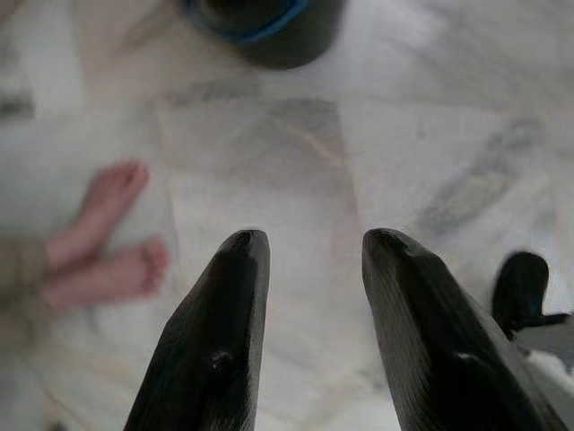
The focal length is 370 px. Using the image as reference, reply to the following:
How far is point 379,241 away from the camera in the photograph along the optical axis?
8.9 centimetres

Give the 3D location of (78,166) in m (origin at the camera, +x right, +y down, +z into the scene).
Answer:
(-0.445, -0.100, 0.765)

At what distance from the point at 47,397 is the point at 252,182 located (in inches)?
26.39

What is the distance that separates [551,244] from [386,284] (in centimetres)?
63.9

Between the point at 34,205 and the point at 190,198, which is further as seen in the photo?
the point at 34,205

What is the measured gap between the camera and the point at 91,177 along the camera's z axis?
0.744m

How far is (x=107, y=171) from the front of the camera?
0.722 meters

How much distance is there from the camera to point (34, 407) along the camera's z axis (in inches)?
31.60

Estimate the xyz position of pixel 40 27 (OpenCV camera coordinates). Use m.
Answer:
(-0.568, -0.425, 0.830)

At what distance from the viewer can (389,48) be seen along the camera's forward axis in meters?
0.616

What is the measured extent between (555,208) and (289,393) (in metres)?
0.533

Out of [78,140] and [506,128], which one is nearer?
[506,128]

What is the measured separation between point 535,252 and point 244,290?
657mm

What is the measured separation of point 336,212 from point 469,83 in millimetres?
302

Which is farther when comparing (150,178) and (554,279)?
(150,178)

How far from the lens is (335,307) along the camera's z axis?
0.623 metres

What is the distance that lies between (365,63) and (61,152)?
0.654 metres

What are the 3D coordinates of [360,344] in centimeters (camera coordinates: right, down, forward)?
(12.1, 22.2, 61.8)

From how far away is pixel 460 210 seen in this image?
60.8 cm

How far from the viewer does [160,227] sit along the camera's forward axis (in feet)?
2.217

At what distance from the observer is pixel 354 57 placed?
24.81 inches
